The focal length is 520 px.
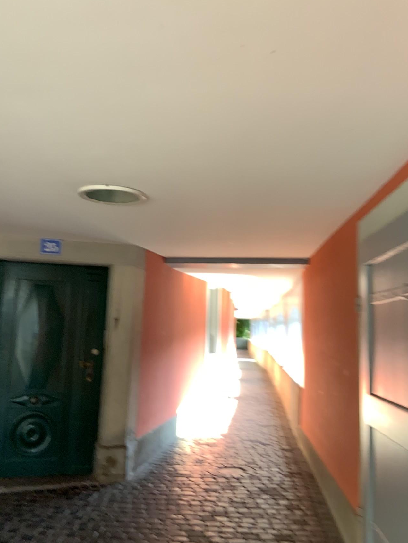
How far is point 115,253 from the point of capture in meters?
4.69

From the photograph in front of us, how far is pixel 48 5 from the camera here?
1237 millimetres

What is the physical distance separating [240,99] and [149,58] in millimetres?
367

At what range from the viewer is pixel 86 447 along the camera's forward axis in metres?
4.55

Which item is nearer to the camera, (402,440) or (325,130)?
(325,130)

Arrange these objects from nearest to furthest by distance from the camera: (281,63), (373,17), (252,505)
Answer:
(373,17) < (281,63) < (252,505)

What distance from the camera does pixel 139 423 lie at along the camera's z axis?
499 centimetres

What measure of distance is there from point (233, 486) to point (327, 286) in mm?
1791

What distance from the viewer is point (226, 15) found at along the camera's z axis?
1.25 m

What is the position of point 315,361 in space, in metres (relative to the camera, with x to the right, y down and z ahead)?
(0.92, 0.74, 4.25)

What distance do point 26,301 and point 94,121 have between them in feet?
9.75

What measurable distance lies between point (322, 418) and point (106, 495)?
5.89 ft

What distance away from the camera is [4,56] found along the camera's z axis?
1480 mm

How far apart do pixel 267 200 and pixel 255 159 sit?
0.71 meters

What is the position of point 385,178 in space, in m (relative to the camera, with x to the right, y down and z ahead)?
(0.86, -0.44, 2.45)

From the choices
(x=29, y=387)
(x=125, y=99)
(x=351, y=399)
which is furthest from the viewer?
(x=29, y=387)

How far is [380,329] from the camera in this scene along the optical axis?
261 centimetres

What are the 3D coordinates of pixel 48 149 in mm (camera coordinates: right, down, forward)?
(-670, -525, 2223)

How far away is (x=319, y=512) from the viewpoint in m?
3.72

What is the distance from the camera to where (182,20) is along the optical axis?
1271 mm

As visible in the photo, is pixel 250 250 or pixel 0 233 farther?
pixel 250 250

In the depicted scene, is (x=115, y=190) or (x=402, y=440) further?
(x=115, y=190)

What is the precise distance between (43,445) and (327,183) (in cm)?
334
